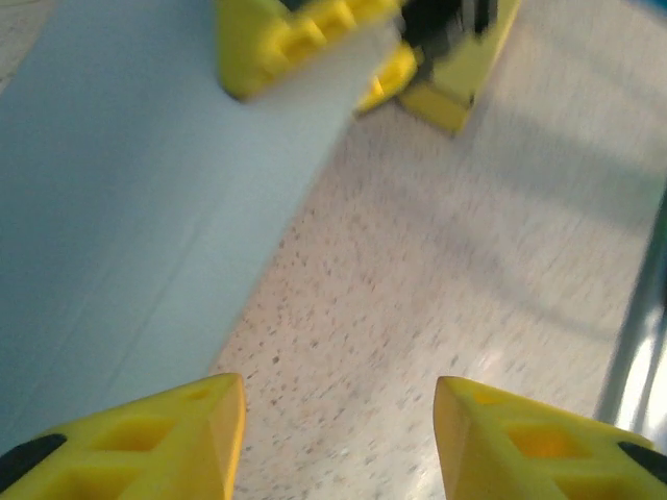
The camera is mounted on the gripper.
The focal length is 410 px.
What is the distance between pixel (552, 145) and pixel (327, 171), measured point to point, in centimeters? 20.1 centimeters
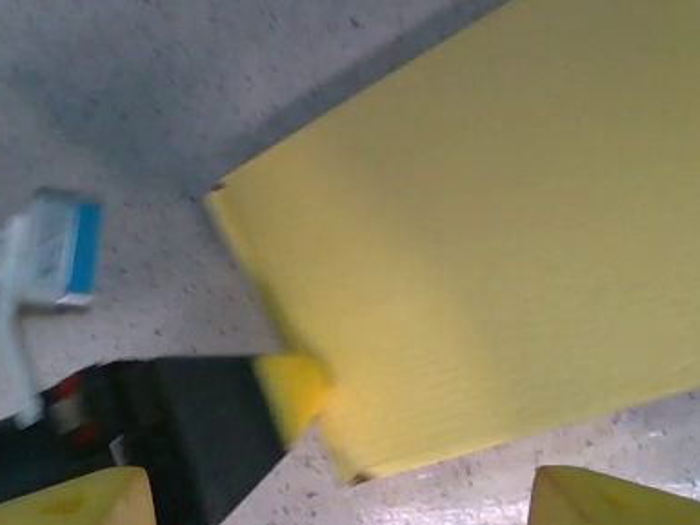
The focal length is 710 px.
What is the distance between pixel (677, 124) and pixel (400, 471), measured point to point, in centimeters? 16.0 centimeters
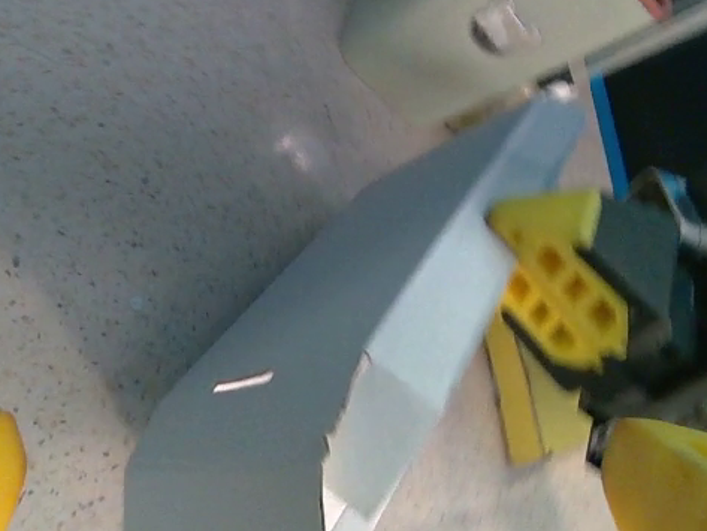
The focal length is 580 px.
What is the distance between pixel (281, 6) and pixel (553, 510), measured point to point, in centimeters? 47.5 centimeters
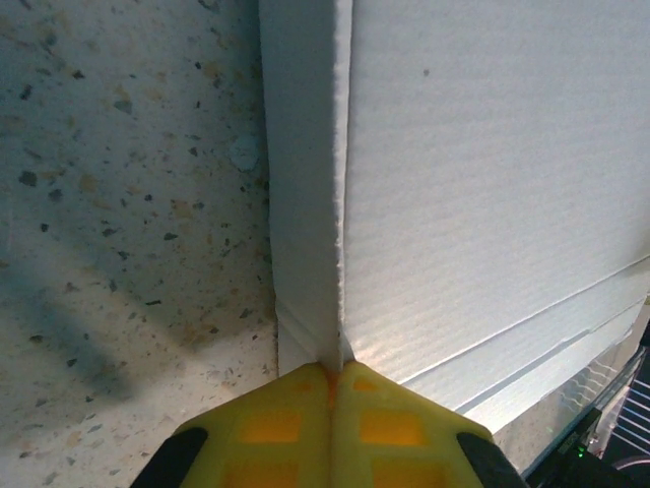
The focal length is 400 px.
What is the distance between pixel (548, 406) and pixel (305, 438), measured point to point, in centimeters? 36.1 centimeters
